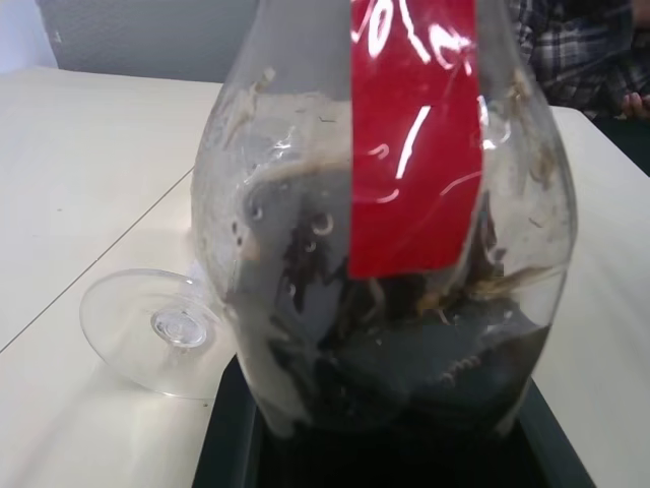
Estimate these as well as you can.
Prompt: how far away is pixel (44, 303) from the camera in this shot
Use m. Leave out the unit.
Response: 0.206

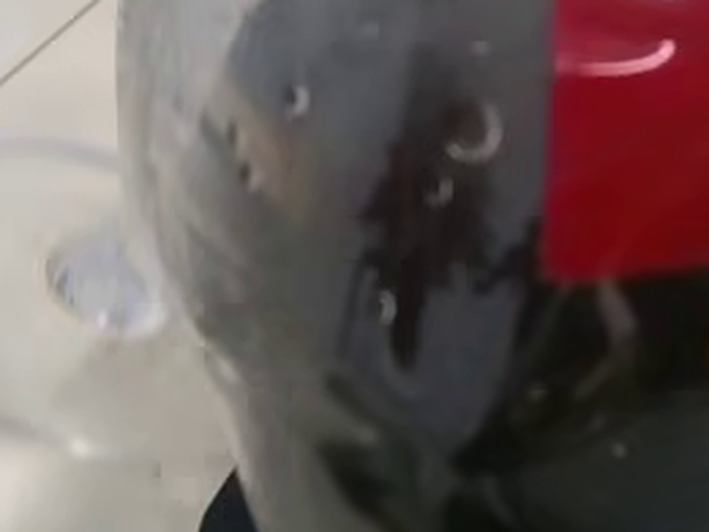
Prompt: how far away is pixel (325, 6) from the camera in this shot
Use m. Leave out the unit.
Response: 0.124

